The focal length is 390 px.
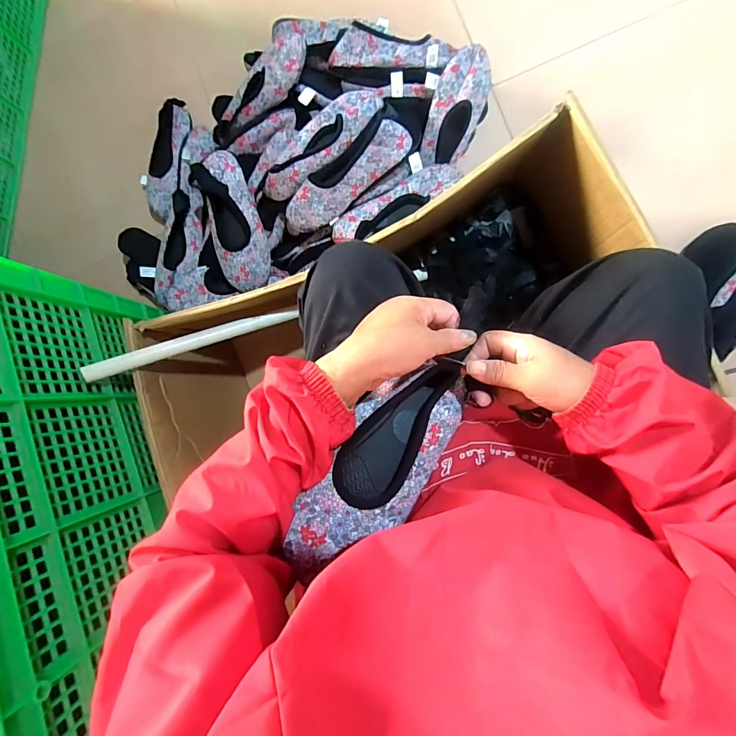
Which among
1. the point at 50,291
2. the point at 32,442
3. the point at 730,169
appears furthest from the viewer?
the point at 730,169

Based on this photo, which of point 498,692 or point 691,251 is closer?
point 498,692

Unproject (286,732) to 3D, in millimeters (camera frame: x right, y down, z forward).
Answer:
(-38, 169, 180)

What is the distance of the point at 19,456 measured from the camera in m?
0.44

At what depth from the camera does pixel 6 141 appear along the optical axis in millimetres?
956

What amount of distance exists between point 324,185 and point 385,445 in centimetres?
52.9

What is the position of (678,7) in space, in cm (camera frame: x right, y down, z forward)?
(62.7, -72.8, 78.6)

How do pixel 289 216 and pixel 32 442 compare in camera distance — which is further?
pixel 289 216

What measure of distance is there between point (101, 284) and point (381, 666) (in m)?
0.98

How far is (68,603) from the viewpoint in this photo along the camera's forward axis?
44.1 cm

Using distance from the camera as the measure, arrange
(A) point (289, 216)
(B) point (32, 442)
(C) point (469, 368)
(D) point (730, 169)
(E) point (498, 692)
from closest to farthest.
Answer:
(E) point (498, 692), (C) point (469, 368), (B) point (32, 442), (A) point (289, 216), (D) point (730, 169)

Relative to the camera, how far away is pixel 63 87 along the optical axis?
1.01 m

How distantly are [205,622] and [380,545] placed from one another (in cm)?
12.8

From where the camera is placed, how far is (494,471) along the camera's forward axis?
1.176ft

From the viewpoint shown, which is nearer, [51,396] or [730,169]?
[51,396]

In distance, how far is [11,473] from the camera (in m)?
0.43

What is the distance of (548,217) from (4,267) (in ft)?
2.74

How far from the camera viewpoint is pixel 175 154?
892 mm

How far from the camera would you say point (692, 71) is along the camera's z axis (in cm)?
79.9

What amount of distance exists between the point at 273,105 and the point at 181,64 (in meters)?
0.40

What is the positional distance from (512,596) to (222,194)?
2.475ft

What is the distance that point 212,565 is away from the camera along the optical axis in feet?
0.91

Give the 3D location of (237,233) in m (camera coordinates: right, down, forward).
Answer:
(-0.251, -0.259, 0.750)
